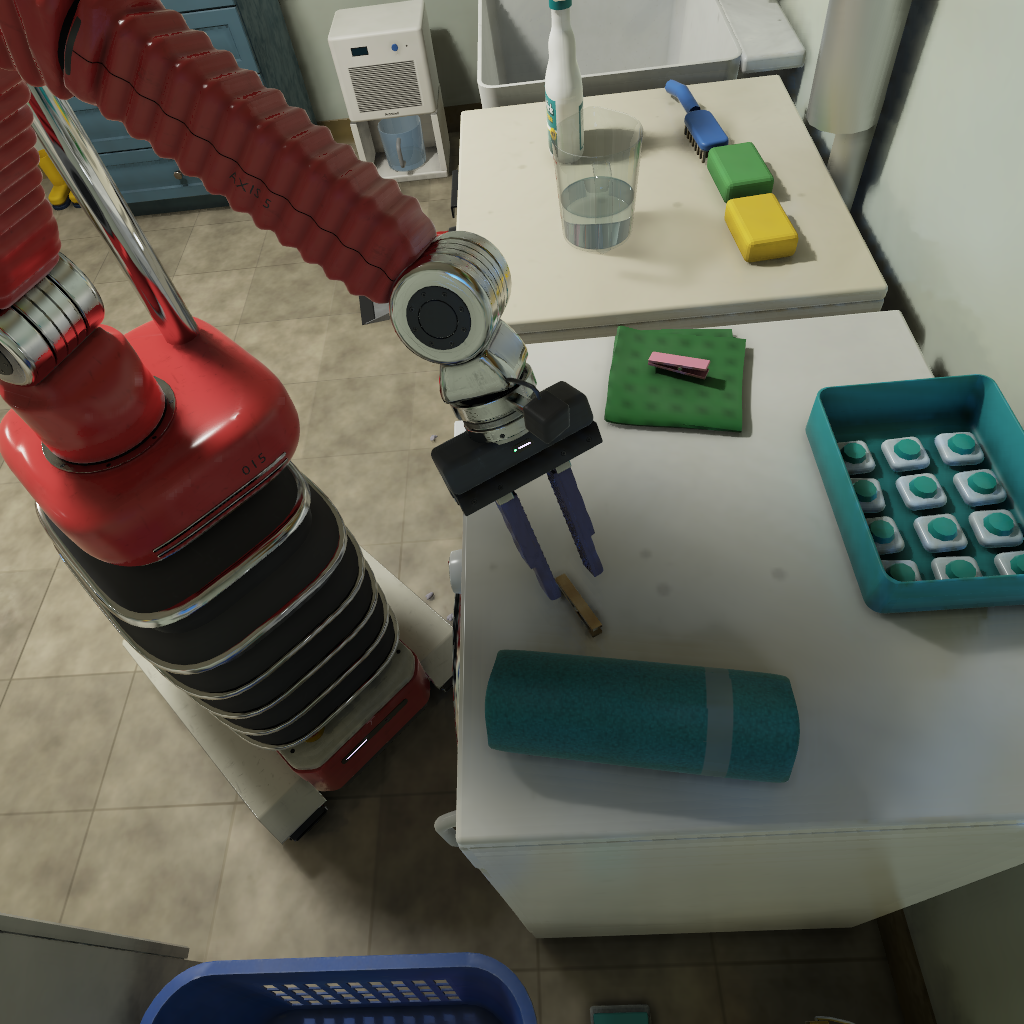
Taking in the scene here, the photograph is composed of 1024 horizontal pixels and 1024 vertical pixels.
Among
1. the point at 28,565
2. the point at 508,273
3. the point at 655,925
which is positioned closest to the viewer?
the point at 508,273

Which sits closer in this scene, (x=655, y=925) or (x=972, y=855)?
(x=972, y=855)

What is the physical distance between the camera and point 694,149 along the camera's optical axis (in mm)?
1154

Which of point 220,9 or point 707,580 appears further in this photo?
point 220,9

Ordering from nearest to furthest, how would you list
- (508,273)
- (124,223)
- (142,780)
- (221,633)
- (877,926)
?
1. (508,273)
2. (124,223)
3. (221,633)
4. (877,926)
5. (142,780)

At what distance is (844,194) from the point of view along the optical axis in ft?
3.647

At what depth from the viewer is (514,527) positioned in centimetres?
60.9

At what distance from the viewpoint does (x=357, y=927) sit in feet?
4.333

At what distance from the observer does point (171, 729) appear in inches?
62.23

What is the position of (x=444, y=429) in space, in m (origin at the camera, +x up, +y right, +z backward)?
(0.231, -0.189, -2.015)

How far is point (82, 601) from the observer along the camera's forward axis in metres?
1.802

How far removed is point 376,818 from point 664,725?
1055 millimetres

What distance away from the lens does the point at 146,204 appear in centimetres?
280.0

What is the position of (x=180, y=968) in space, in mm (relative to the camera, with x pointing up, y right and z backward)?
(-768, -558, -1209)

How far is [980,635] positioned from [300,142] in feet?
2.242

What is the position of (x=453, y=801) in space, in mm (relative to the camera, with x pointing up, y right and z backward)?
(-577, -117, -1432)

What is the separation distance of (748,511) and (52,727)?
5.303 feet

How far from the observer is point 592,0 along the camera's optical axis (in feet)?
5.552

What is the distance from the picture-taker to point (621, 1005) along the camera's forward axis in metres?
1.204

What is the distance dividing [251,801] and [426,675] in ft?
1.286

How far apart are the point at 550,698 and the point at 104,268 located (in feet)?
9.150

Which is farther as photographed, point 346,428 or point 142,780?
point 346,428

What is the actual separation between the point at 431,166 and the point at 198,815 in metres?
2.375
